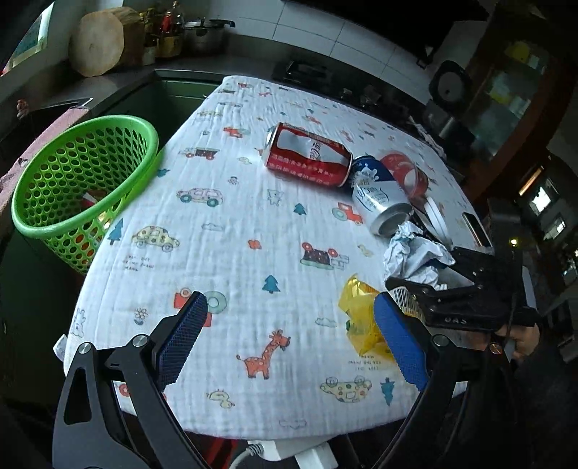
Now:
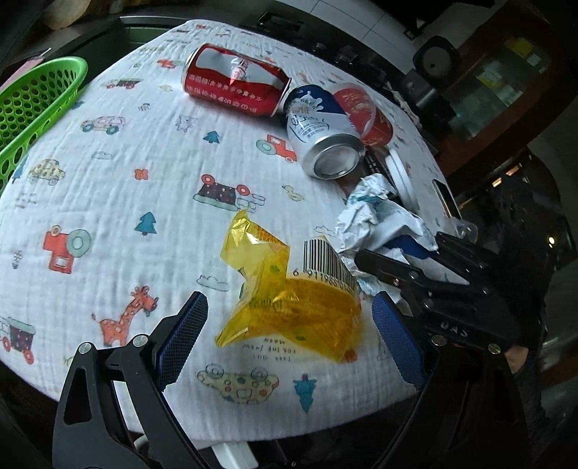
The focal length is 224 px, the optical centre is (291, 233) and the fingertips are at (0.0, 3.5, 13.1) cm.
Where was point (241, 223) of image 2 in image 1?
[353, 283]
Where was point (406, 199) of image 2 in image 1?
[442, 238]
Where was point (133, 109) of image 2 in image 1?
[224, 183]
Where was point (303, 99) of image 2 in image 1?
[363, 172]
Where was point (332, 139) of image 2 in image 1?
[392, 208]
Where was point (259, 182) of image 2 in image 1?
[342, 244]
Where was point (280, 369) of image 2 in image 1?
[372, 376]
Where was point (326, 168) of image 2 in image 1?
[386, 228]
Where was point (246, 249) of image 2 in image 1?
[357, 298]
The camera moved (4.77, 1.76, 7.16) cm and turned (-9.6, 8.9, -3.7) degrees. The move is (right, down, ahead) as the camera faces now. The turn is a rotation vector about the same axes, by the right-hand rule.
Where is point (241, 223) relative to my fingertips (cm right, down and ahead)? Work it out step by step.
Same point in image 1: (353, 283)
Lens distortion: too large to triangulate
Estimated depth ≈ 11.5 cm
Right of the camera = (x − centre x) × depth / focal length = (241 − 291) × 11.5 / 224 = -2.6 cm
Down from the camera = (y − centre y) × depth / focal length = (223 − 233) × 11.5 / 224 = -0.5 cm
From the fingertips = (right, down, depth) − fingertips = (-2.6, -0.5, 11.5) − (0.0, 3.5, 13.1) = (-2.6, -4.0, -1.6) cm
Is that point where the fingertips would close? no
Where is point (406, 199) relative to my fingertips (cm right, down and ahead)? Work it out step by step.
Same point in image 1: (442, 238)
Lens distortion: too large to triangulate
Estimated depth ≈ 25.2 cm
Right of the camera ≈ 14.4 cm
Down from the camera ≈ -4.3 cm
From the fingertips = (right, down, depth) − fingertips = (14.4, -4.3, 25.2) − (0.0, 3.5, 13.1) = (14.4, -7.8, 12.1) cm
Is that point where the fingertips would close? no
